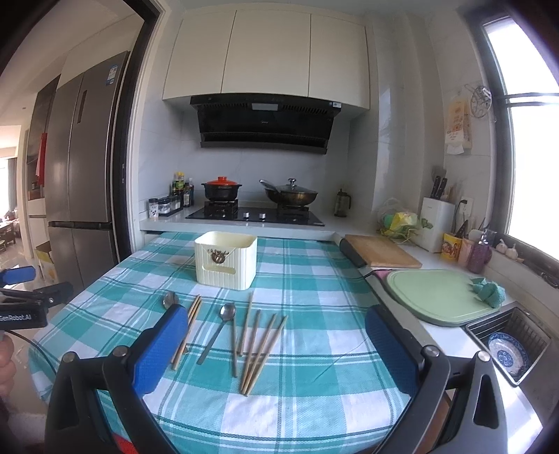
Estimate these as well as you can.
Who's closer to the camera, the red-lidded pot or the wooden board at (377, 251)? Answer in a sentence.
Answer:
For the red-lidded pot versus the wooden board at (377, 251), closer to the camera is the wooden board.
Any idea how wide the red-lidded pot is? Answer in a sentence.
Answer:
For the red-lidded pot, the width is 8.0 in.
